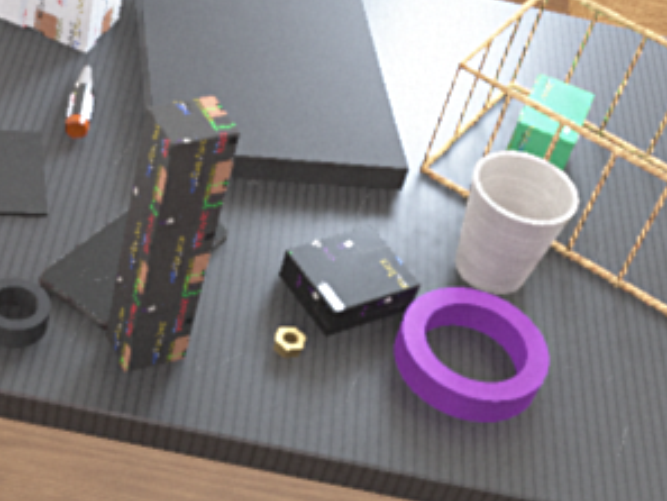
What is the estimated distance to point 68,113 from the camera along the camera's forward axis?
3.601 ft

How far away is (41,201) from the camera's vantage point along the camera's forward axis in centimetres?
103.3

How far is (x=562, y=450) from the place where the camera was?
98.3cm

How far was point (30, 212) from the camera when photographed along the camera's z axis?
1.021m

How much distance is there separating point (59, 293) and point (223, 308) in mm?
119

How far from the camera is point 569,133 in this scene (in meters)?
1.150

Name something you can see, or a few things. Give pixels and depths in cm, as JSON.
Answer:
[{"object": "box", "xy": [349, 279], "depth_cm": 101.5}]

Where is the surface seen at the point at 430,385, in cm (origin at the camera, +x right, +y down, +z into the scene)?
(6.6, 9.4, 97.5)

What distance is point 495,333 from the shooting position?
3.424 ft

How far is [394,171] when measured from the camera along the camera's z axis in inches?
44.47

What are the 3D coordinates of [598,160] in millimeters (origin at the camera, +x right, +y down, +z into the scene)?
(230, -78, 1239)

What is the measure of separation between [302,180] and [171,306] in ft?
0.802

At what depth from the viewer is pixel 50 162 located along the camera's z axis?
3.514ft
